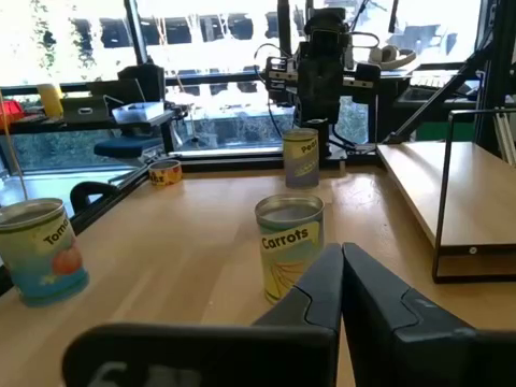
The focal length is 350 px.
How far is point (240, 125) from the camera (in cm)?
228.5
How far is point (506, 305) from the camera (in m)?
0.335
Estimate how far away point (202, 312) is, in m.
0.350
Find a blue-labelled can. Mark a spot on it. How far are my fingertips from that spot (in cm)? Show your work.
Where the fingertips would meet: pixel (338, 258), depth ≈ 11.0 cm
Blue-labelled can: pixel (299, 139), depth ≈ 61.3 cm
Forward = object depth - fingertip depth = 61.3 - 11.0 = 50.3 cm
Right of the fingertips ≈ -2.2 cm
Down from the fingertips ≈ -12.1 cm
Total distance = sqrt(forward^2 + right^2 + down^2) = sqrt(50.3^2 + (-2.2)^2 + (-12.1)^2) = 51.8 cm
